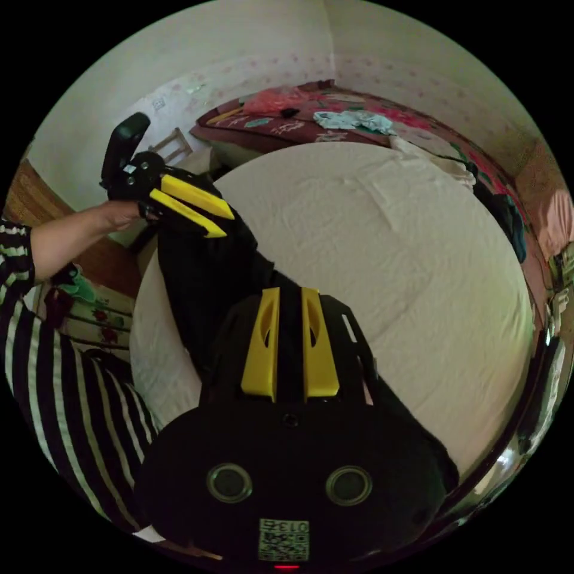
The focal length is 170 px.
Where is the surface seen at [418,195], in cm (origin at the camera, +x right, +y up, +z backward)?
(35.2, 26.2, -33.0)

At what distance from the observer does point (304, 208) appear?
35.7cm

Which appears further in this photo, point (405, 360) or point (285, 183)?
point (285, 183)

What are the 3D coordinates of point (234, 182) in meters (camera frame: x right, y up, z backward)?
(-0.167, 0.339, -0.436)

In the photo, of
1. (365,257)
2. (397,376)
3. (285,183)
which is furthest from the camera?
(285,183)

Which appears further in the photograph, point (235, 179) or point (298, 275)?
point (235, 179)

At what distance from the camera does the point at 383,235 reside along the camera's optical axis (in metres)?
0.307

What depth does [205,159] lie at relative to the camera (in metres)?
1.170

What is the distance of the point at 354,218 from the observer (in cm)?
33.0

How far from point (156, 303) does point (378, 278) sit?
0.492m

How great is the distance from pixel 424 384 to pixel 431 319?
4.70 inches

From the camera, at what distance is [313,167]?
40.8 centimetres

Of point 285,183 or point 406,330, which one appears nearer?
point 406,330

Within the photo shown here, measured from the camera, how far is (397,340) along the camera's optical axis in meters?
0.245

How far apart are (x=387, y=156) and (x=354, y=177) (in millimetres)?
219

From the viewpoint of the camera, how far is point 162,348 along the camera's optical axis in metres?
0.298

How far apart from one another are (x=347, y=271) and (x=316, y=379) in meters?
0.262

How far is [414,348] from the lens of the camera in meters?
0.235

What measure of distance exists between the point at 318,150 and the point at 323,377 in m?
0.647

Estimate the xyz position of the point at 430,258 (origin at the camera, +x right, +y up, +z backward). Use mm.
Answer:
(299, 72, -276)

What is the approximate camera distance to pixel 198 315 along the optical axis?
29.5 centimetres

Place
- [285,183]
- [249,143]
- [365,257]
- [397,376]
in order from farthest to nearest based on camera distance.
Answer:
1. [249,143]
2. [285,183]
3. [365,257]
4. [397,376]

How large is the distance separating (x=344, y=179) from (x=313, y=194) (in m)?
0.106
